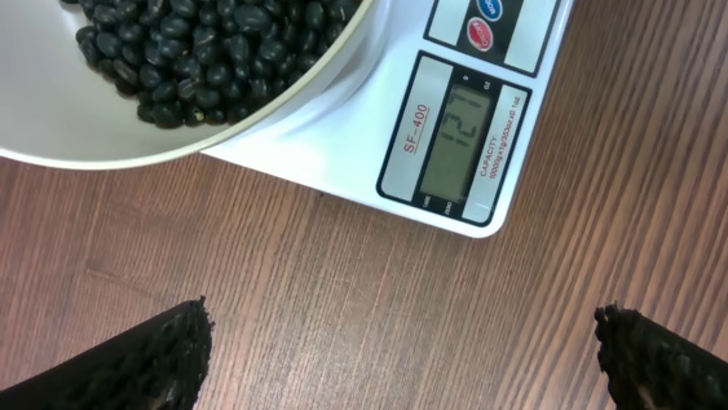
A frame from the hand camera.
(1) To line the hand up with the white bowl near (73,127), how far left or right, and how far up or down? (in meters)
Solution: left 0.112 meters and up 0.027 meters
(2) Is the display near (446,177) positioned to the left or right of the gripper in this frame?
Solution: right
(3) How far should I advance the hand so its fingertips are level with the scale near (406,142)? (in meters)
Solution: about 0.106 meters
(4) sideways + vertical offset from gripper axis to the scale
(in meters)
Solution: left 0.004 meters and up 0.003 meters
